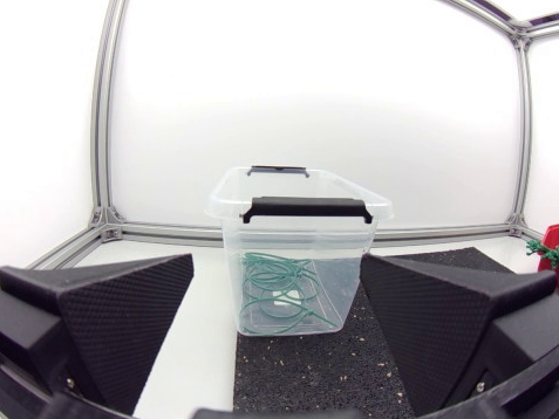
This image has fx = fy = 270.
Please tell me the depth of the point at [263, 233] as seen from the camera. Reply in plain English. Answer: The point at [263, 233] is at a depth of 251 millimetres.
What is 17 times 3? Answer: It's 51.
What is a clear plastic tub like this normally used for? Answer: It is normally used for storing and carrying things.
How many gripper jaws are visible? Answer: Two gripper jaws are visible.
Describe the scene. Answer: Two black gripper jaws reach in from the sides toward a clear plastic container with dark handles, which has green cord-like loops visible in it. It rests on a dark speckled mat over a white surface, with white walls and a metal frame behind. Something red with green strands is partly visible at the right edge.
